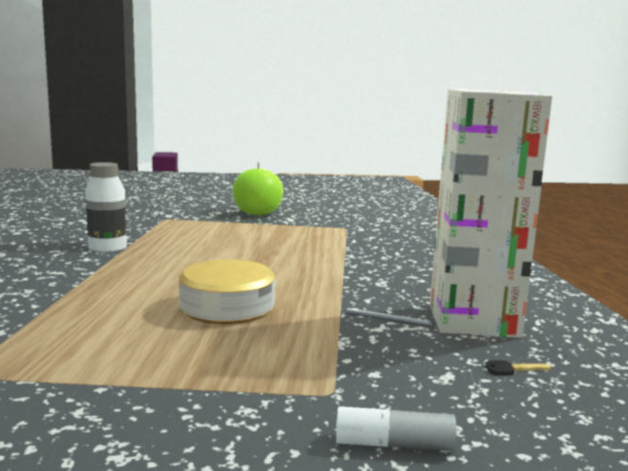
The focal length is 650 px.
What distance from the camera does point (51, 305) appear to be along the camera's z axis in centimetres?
59.7

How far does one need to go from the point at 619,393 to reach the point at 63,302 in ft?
1.552

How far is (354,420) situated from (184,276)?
25.0 centimetres

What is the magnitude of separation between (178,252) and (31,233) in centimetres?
20.5

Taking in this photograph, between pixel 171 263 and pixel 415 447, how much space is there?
42.3 cm

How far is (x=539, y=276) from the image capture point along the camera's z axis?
2.387 ft

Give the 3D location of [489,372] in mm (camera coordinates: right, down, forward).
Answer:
(133, 104, 486)

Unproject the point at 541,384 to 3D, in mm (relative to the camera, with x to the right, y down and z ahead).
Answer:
(167, 110, 469)

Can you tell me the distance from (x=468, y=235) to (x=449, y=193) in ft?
0.129

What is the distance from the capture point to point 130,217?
935mm

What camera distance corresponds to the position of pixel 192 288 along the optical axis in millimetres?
560

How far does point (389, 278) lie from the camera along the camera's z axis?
2.308 ft

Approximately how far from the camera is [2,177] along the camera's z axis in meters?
1.200

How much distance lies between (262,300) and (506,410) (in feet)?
0.761

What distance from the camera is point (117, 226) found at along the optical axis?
0.767 meters

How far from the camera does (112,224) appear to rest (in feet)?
2.501

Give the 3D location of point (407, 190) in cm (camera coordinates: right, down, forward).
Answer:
(18.0, -8.7, 123.5)

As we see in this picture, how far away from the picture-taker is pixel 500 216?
0.526 meters
